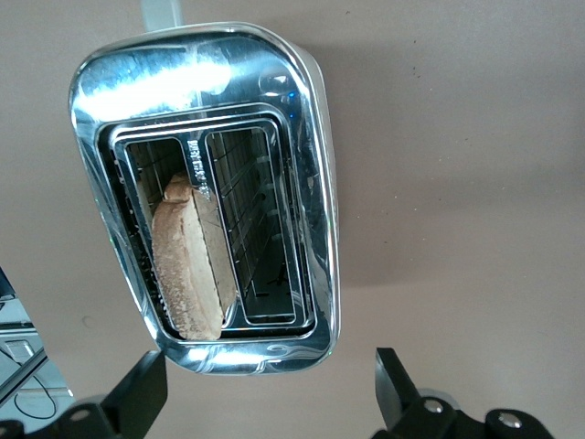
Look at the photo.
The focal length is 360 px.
- Hey, is the hand aimed at the bread at pixel [189, 249] to within about 1.9 inches?
- No
- Would you say the toaster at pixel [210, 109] is left or right of the gripper?
- Left
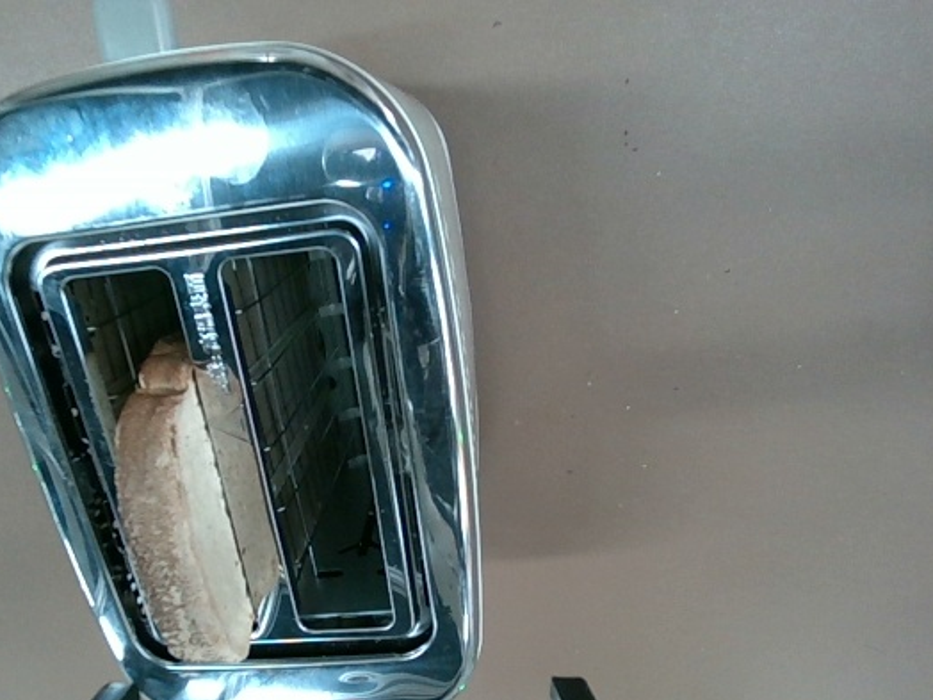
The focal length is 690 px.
- Hey, is the hand aimed at the bread slice at pixel [187, 481] to within about 2 inches?
- No
- Would you say the toaster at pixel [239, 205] is left or right of the gripper?
- Left
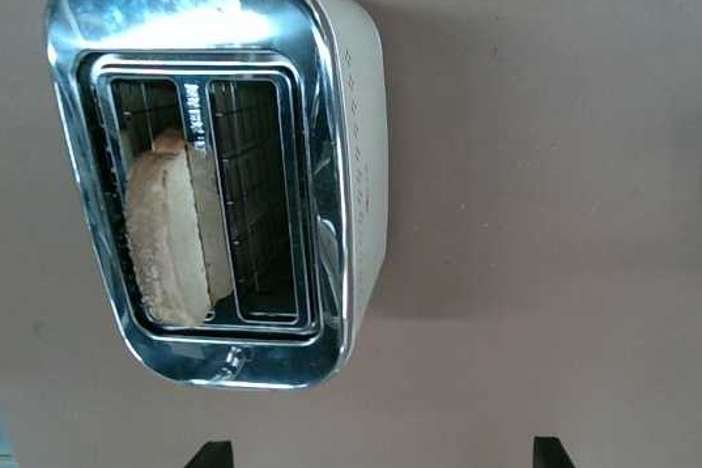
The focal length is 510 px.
- Would you say the toaster is left or right of the gripper?
- Left
